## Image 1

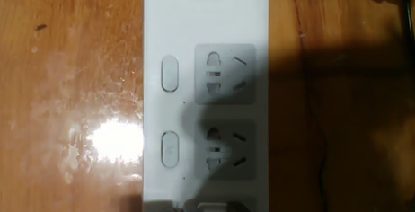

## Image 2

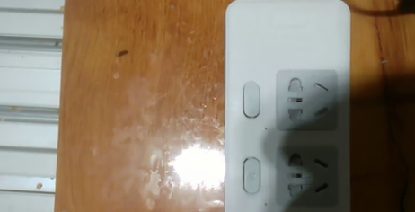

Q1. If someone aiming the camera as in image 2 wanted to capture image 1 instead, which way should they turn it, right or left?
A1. Right.

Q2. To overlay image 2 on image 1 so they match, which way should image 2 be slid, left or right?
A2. Left.

